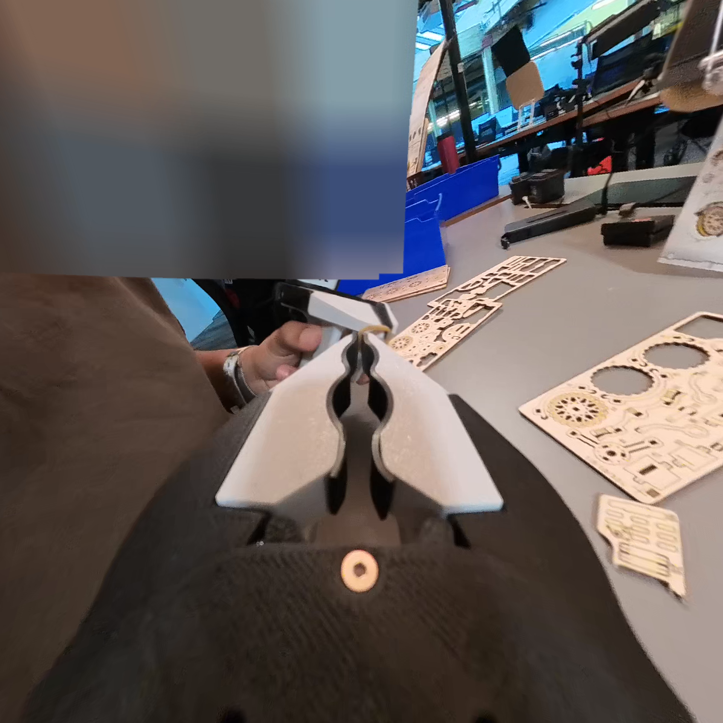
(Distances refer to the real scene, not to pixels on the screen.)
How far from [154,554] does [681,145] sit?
2358mm

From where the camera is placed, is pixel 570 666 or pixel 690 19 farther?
pixel 690 19

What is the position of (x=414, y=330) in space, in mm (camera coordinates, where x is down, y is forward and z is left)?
(-40, 396, -69)

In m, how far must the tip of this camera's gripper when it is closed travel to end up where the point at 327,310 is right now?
0.04

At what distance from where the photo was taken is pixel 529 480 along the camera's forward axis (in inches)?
2.72

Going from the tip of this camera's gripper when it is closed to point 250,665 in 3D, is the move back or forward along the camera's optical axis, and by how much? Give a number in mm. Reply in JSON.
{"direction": "back", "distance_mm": 112}

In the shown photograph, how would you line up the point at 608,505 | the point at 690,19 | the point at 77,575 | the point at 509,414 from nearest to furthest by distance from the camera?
the point at 77,575, the point at 608,505, the point at 509,414, the point at 690,19

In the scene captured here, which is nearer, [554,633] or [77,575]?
[554,633]

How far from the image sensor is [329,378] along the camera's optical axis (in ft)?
0.33

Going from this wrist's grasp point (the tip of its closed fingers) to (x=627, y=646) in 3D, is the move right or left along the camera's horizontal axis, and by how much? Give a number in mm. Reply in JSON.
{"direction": "right", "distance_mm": 40}

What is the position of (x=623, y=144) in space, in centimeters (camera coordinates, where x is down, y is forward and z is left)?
(-129.1, 180.3, -155.7)

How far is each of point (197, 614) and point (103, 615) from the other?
1.7 cm

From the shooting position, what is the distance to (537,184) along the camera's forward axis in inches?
25.89

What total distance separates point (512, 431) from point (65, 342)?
28.7 cm

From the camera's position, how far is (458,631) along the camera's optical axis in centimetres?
4.3

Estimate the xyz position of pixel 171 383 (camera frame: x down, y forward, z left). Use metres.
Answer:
(0.018, 0.241, 0.151)

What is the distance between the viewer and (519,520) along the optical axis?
0.201ft

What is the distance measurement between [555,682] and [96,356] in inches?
9.71

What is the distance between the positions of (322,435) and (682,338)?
287 mm

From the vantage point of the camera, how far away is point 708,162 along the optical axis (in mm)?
256

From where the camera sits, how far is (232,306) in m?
1.15

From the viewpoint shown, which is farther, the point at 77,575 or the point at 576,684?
the point at 77,575

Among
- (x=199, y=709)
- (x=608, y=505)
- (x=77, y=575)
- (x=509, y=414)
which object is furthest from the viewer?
(x=509, y=414)

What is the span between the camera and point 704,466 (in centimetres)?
15.3

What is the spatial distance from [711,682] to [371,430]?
209mm

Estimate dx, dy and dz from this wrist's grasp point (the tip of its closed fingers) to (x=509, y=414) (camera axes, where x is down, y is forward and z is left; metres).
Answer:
(0.055, 0.077, -0.112)

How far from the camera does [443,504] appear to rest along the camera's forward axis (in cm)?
6.4
